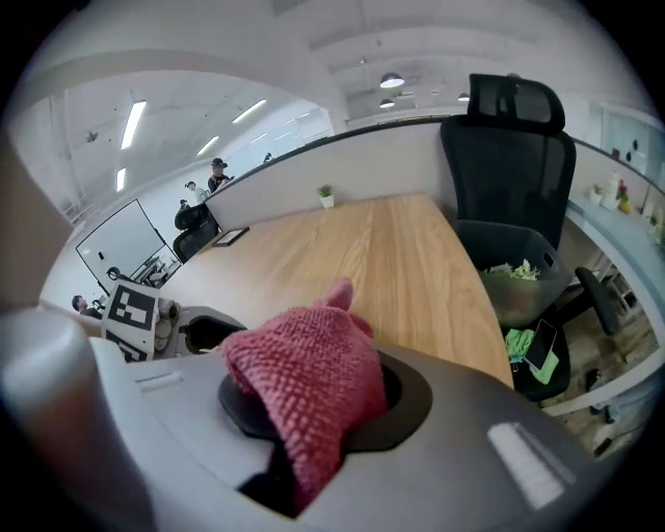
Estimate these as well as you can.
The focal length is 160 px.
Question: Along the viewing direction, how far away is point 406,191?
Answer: Maybe 21.2 inches.

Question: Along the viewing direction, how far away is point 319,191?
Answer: Maybe 24.3 inches.

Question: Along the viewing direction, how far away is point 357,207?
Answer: Maybe 21.7 inches.

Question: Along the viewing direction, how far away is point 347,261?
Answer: Maybe 13.1 inches.

